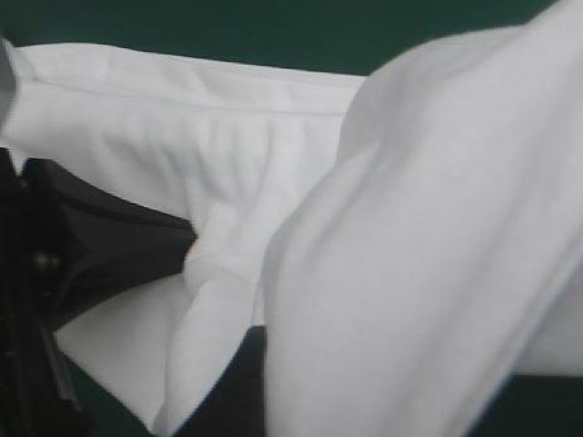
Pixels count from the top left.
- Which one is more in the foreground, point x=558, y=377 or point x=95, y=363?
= point x=558, y=377
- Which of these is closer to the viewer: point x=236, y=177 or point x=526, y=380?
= point x=526, y=380
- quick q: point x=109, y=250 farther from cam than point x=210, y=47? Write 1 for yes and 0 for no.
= 0
